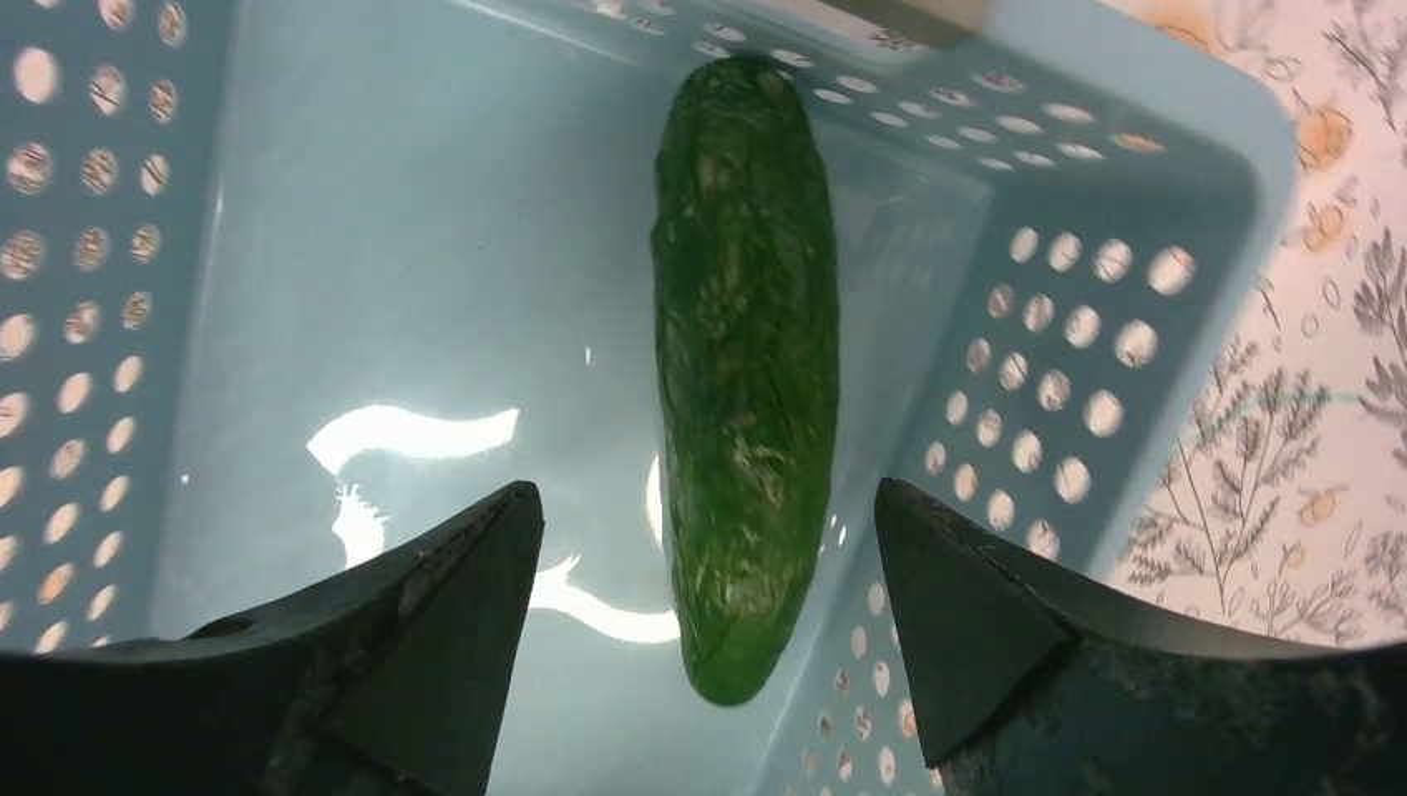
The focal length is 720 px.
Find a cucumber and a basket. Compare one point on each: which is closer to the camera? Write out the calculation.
Cucumber: pixel (745, 231), depth ≈ 14.9 cm
Basket: pixel (329, 186), depth ≈ 17.4 cm
Depths: 14.9 < 17.4
Closer: cucumber
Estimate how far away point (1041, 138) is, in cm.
14.5
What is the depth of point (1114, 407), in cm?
14.3
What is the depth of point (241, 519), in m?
0.195
